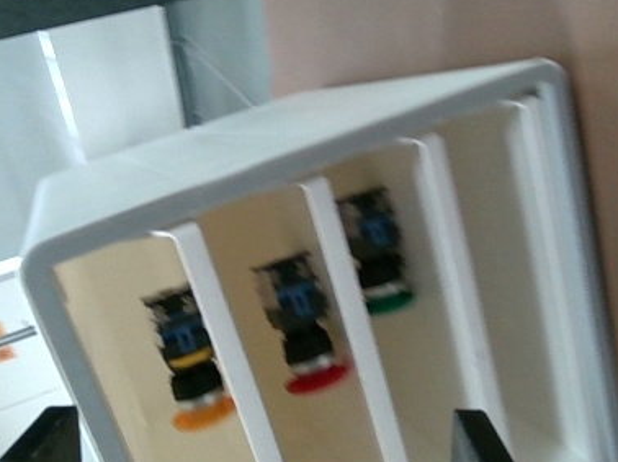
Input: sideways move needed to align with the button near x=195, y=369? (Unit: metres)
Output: The side-to-side move that centers the gripper on the button near x=195, y=369 is 0.051 m left.
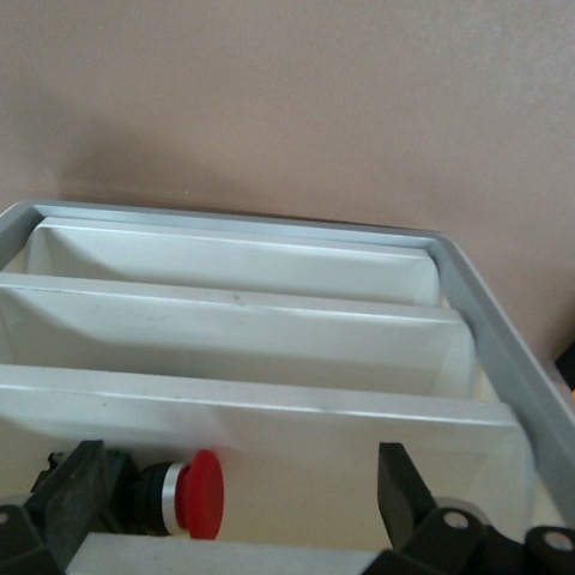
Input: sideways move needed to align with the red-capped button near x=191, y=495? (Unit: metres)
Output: The side-to-side move that centers the gripper on the red-capped button near x=191, y=495 is 0.022 m left.
